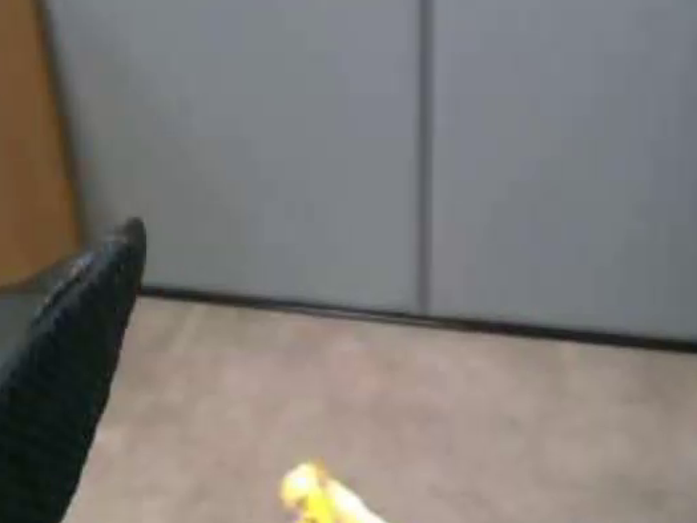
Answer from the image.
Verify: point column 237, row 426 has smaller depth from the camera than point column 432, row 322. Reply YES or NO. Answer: YES
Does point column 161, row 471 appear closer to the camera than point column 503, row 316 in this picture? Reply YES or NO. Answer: YES
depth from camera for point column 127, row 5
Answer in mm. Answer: 902
